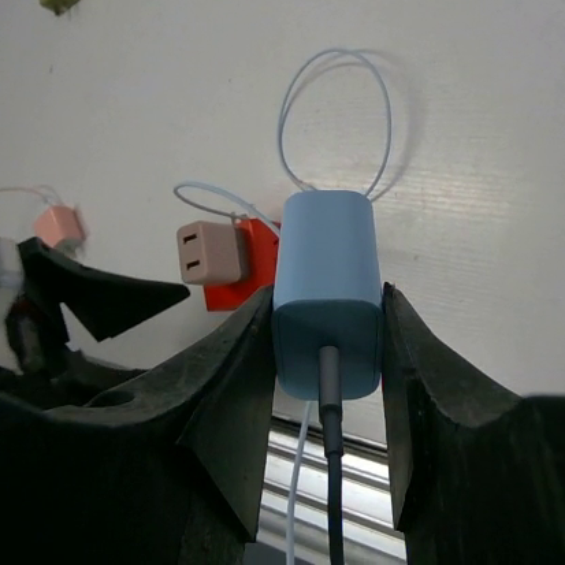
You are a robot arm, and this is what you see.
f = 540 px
### Is the plug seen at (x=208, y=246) more than 0.03 metres in width? Format: JSON
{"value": true}

### Looking through the camera, how would the plug seen at (x=208, y=246) have to move, left/right, up/down and forward/back, to end up at the orange-red plastic block seen at (x=260, y=242)? [m] Use signs: + is right and up and forward. Format: JSON
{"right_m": 0.029, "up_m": 0.002, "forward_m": 0.034}

